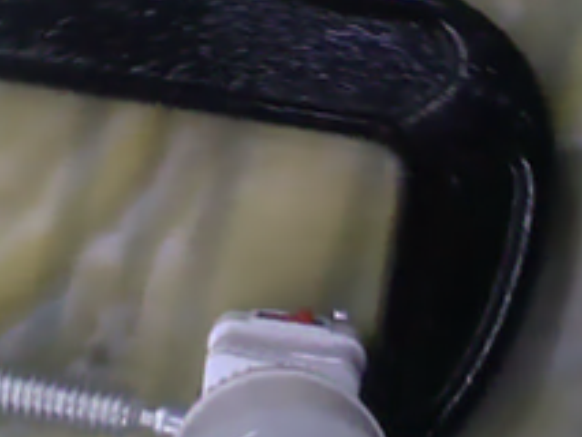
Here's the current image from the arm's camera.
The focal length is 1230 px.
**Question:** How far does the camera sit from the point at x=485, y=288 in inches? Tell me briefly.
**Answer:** Close to 12.8 inches.

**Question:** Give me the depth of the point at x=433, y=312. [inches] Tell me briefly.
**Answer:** About 12.9 inches from the camera.

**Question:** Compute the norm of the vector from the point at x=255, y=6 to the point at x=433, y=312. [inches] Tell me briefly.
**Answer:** Close to 3.7 inches.

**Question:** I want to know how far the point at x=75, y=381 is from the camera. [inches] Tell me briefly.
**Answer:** The point at x=75, y=381 sits about 13.8 inches away.

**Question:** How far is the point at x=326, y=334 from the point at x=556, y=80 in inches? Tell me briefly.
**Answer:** Around 3.6 inches, point to point.

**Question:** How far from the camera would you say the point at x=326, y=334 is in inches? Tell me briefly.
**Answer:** Close to 12.7 inches.

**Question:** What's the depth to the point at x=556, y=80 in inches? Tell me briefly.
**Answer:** The point at x=556, y=80 sits about 13.0 inches away.

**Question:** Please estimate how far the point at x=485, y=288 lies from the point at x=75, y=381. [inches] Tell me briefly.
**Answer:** Looks like 4.6 inches.

